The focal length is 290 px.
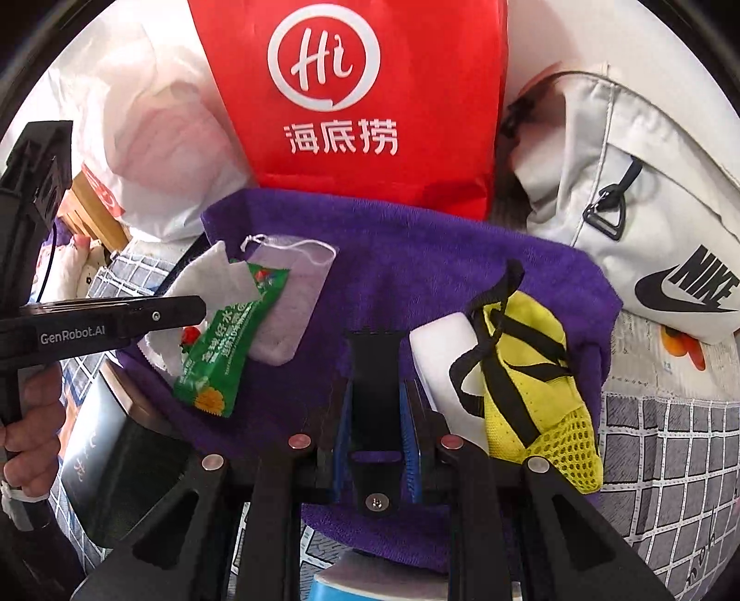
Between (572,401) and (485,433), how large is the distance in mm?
35

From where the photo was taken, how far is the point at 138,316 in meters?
0.10

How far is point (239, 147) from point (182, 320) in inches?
8.45

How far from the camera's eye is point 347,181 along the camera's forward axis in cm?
21.4

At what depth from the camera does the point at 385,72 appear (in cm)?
12.7

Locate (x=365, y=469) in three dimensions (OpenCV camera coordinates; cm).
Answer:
(-0.4, 5.9, 9.7)

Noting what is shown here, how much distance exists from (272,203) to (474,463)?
0.853 feet

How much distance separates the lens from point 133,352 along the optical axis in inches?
6.63

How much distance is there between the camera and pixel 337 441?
0.08 metres

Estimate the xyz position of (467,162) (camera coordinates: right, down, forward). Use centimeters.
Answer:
(6.1, -10.3, 16.6)

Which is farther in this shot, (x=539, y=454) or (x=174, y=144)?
(x=174, y=144)

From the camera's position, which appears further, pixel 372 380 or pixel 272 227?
pixel 272 227

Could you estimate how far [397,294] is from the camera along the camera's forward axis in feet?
0.66

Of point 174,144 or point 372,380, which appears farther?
point 174,144

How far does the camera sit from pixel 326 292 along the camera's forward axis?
207mm

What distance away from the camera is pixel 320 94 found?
0.15 m

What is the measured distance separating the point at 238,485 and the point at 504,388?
0.294 ft
